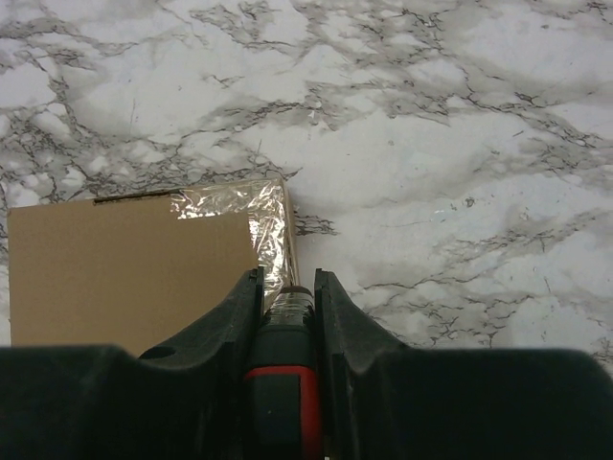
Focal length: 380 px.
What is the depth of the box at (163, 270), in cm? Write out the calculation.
Real size ≈ 18.2 cm
Edge pixels: (9, 289), (293, 255)
Apparent size = √((293 − 9)² + (289 − 255)²) = 286 px
Depth = focal length × real size ÷ apparent size = 380 × 18.2 ÷ 286 = 24.2 cm
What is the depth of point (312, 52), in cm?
30.1
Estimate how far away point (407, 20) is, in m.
0.299
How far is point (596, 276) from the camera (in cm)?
27.3
